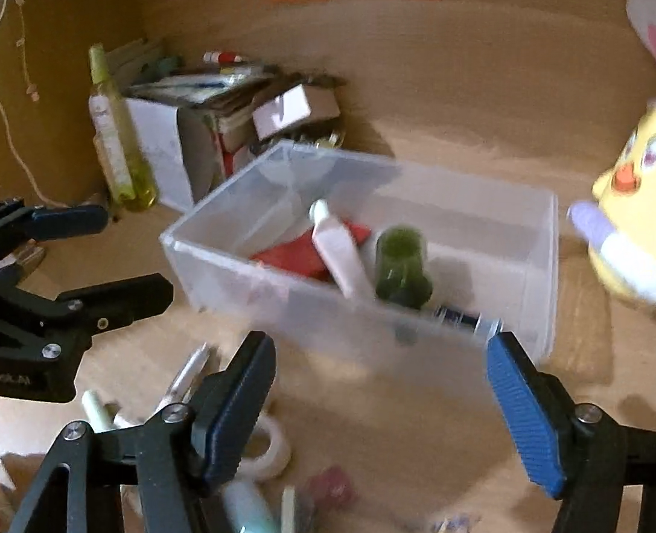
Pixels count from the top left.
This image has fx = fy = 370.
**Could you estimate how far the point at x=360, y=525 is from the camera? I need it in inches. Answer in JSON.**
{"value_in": 6.6}

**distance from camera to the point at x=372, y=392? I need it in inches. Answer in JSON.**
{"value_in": 9.2}

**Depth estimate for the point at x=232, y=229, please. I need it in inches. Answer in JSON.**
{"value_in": 12.4}

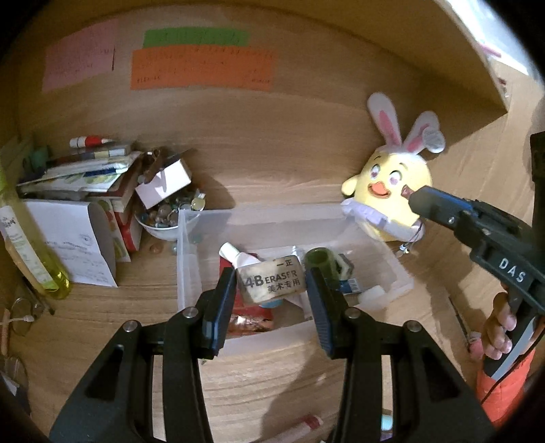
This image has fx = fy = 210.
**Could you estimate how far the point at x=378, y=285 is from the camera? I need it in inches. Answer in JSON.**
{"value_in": 9.7}

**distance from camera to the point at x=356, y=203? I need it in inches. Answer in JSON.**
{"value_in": 13.6}

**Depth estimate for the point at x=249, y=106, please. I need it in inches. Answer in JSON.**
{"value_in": 11.0}

